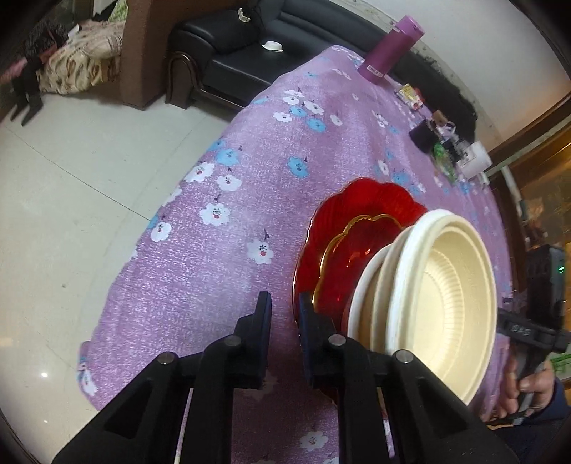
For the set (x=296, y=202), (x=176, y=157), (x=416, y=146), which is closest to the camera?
(x=296, y=202)

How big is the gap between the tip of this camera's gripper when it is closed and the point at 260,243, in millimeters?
46

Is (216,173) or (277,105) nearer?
(216,173)

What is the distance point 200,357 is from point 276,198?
0.132 metres

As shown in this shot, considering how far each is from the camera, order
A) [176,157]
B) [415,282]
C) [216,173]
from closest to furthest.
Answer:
[415,282] → [216,173] → [176,157]

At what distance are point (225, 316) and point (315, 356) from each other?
0.077 metres

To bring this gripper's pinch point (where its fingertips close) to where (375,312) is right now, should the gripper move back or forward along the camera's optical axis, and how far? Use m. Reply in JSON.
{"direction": "back", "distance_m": 0.043}

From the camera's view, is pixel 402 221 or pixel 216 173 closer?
pixel 216 173

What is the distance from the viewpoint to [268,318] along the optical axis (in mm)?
99

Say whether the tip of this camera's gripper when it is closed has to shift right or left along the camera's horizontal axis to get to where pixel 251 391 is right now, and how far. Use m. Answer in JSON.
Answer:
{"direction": "left", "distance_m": 0.021}

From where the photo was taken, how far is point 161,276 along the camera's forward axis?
12.3cm

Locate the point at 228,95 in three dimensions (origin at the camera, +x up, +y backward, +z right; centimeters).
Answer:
(73.7, -91.9, -28.5)

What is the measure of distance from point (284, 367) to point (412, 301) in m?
0.100

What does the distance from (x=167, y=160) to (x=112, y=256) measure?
0.529 metres

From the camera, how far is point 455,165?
0.415 m

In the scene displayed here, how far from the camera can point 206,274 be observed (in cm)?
13.5

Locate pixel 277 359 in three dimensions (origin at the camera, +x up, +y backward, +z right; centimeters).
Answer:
(-8.2, -13.4, -0.5)

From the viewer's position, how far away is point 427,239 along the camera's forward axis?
0.088m

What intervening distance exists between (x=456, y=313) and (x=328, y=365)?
15.3 centimetres

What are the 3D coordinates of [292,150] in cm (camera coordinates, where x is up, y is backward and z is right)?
(8.7, -20.0, 0.8)

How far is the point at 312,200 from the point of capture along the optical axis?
0.627 ft

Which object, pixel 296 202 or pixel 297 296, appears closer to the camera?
pixel 297 296

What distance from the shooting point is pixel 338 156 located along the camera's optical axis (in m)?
0.222

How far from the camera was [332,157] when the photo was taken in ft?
0.716

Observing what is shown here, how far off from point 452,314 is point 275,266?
0.528 ft

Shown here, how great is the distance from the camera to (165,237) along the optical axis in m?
0.132

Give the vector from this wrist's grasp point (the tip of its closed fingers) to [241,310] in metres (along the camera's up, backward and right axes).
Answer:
(-0.012, -0.007, -0.028)
